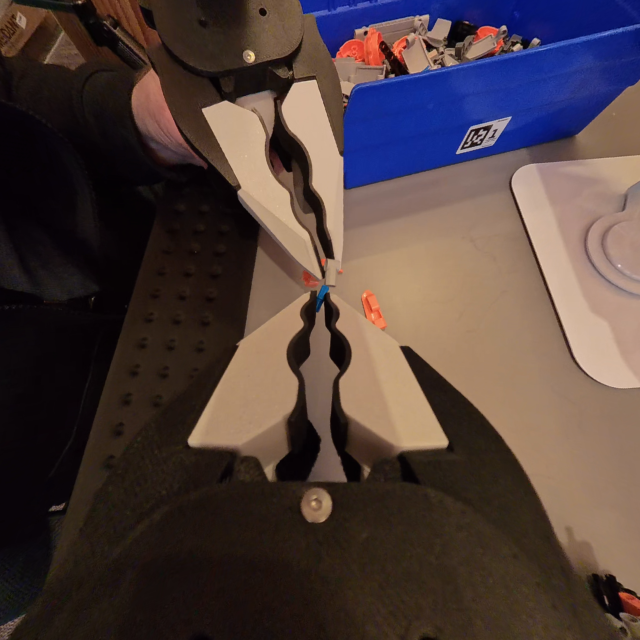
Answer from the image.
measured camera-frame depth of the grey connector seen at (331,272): 0.154 m
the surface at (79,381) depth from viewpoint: 0.216 m
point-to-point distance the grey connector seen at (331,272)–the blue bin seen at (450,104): 0.182 m
